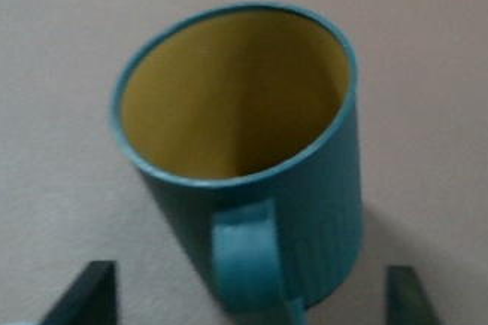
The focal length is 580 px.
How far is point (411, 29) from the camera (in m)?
0.340
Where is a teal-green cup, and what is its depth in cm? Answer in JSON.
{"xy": [235, 103], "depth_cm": 25.0}
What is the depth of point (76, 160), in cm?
30.4
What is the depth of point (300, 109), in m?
0.250
